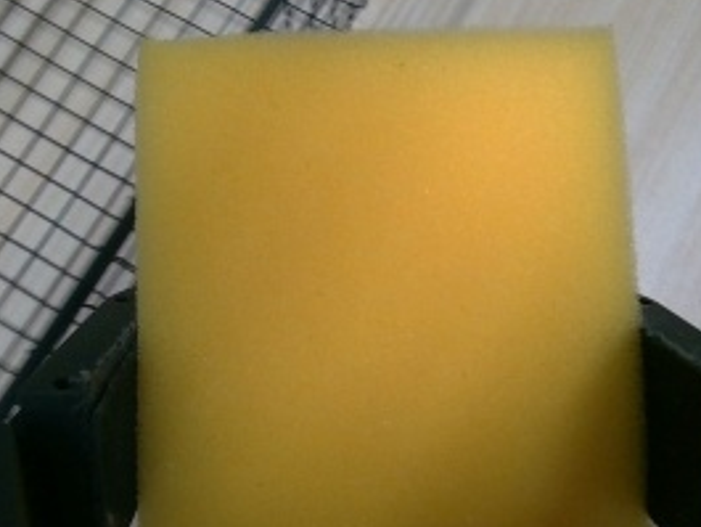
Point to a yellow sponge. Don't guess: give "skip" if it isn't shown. (384, 319)
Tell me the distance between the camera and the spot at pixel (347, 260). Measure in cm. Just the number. 7.5
